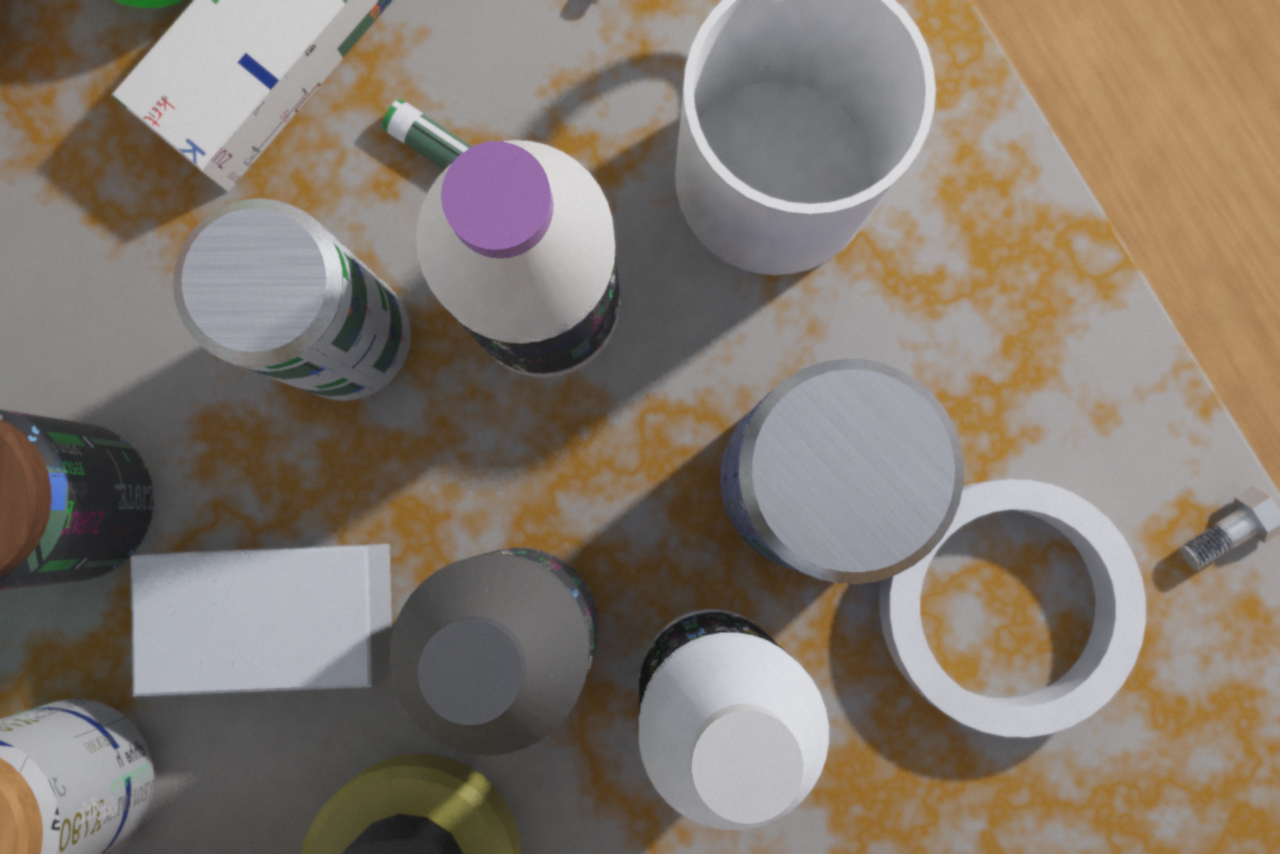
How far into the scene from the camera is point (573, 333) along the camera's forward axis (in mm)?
455

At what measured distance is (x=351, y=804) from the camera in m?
0.506

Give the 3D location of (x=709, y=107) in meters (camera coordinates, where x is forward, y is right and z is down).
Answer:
(0.552, 0.028, -0.130)

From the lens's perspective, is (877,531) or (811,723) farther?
(877,531)

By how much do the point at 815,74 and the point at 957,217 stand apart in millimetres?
83

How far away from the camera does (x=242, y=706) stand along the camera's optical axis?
1.782 ft

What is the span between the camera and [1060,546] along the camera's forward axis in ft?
1.795

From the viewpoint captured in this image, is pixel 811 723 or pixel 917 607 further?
pixel 917 607

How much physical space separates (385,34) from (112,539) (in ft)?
0.759

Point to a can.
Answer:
[289,301]

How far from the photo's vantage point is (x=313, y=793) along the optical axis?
541mm

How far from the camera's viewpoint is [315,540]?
1.796 feet

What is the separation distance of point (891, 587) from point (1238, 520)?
14.2 cm

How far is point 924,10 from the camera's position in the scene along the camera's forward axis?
562 mm

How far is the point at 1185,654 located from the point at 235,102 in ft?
1.427

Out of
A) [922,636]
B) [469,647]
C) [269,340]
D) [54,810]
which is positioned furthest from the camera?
[922,636]

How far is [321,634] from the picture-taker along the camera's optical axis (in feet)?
1.639

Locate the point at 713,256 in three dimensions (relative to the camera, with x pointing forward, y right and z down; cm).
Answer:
(55.5, 3.0, -7.0)
